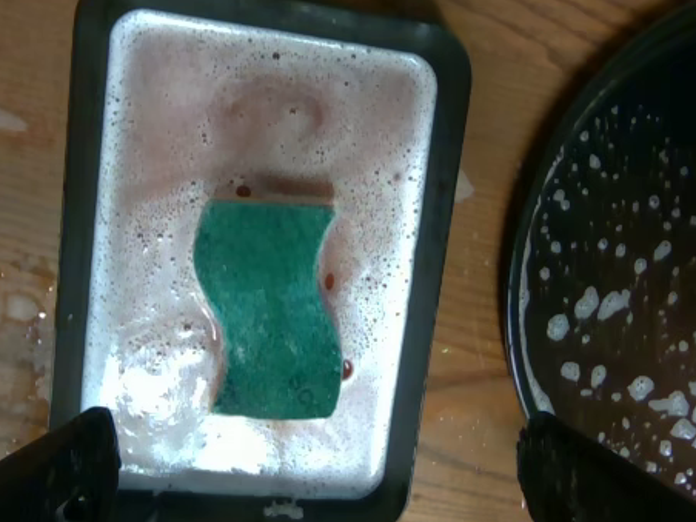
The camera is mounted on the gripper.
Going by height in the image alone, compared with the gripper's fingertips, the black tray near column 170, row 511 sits lower.
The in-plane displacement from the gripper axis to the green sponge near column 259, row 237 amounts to 3.0 centimeters to the left and 2.9 centimeters down.
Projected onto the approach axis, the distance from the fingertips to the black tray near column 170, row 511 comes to 11.1 centimeters.
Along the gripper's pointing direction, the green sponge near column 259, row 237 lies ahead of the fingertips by 16.1 centimeters.
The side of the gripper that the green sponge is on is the left.
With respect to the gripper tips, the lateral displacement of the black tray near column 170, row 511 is 8.1 centimeters to the left.
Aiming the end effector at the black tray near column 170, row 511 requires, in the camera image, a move down.
